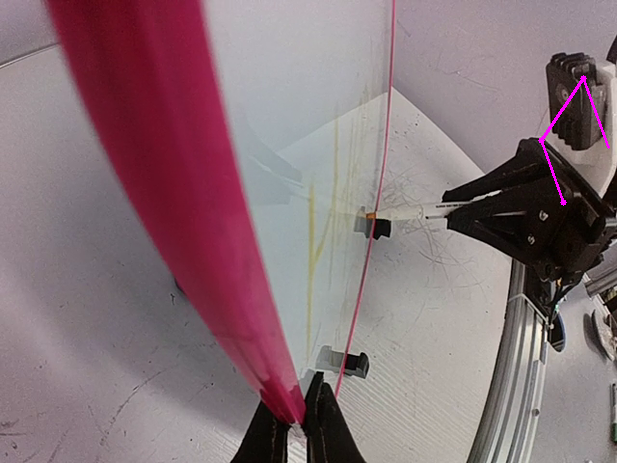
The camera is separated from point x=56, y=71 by 292 mm.
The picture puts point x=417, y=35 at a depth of 567 mm.
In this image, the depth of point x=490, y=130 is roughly 586 mm.
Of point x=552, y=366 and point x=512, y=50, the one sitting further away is point x=512, y=50.
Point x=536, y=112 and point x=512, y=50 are 131 mm apart.
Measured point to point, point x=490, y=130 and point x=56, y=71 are 752 mm apart.
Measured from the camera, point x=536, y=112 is 510 mm away.
